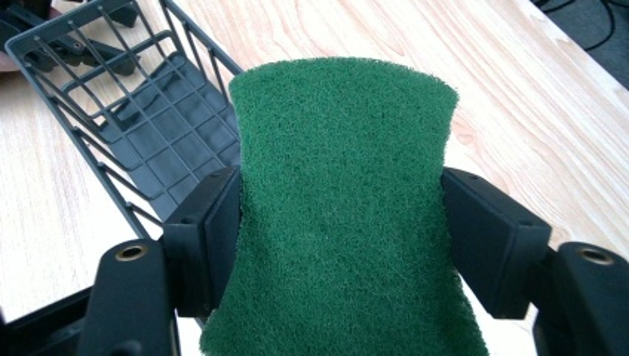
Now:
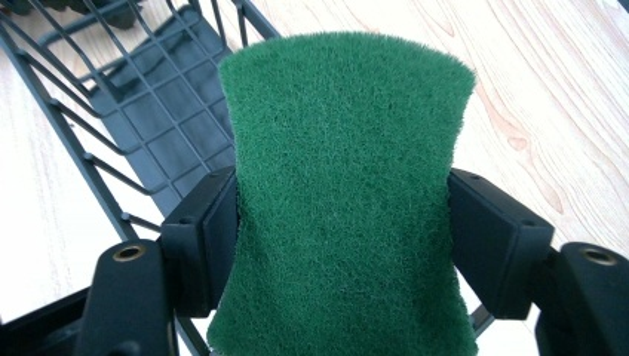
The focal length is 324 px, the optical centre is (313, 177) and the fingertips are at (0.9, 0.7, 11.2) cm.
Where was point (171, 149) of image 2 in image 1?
[166, 163]
